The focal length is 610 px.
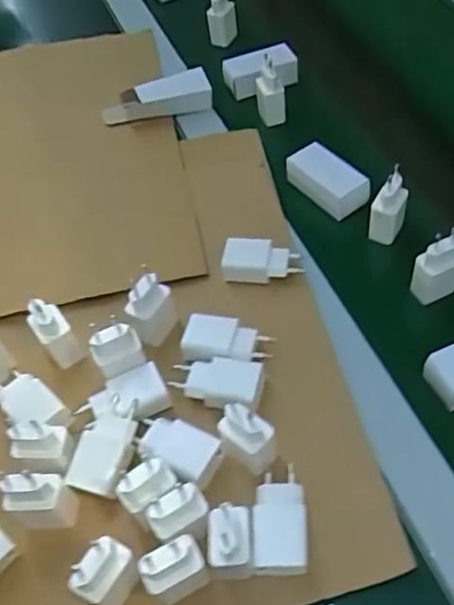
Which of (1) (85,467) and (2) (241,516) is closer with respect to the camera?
(2) (241,516)

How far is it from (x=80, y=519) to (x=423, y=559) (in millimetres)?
263

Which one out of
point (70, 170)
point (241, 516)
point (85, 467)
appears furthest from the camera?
point (70, 170)

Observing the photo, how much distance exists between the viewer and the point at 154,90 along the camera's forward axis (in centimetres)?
76.2

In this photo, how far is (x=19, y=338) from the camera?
1.984 feet

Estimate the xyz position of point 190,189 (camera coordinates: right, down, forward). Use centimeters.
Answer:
(-4.1, -13.3, 74.4)

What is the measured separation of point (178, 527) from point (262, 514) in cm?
6.2

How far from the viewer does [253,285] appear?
0.593 meters

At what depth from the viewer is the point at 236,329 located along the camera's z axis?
0.543 m

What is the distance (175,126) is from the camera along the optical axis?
763mm

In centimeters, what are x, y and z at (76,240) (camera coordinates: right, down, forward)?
(-19.9, -8.0, 83.9)

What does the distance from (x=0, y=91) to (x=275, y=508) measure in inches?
27.39

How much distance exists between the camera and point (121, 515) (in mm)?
473

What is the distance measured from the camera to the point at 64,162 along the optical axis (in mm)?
825

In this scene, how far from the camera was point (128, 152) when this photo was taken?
78.2cm

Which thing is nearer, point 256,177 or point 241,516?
point 241,516

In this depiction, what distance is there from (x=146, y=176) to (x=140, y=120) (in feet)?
0.220

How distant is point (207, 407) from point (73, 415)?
0.114 m

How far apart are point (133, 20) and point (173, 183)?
0.404 meters

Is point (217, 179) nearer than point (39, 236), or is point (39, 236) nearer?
point (217, 179)

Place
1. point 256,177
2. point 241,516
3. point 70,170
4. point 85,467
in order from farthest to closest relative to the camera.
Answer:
point 70,170
point 256,177
point 85,467
point 241,516

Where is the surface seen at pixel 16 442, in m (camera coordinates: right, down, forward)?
(-0.156, 0.106, 0.462)

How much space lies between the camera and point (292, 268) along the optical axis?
581 mm
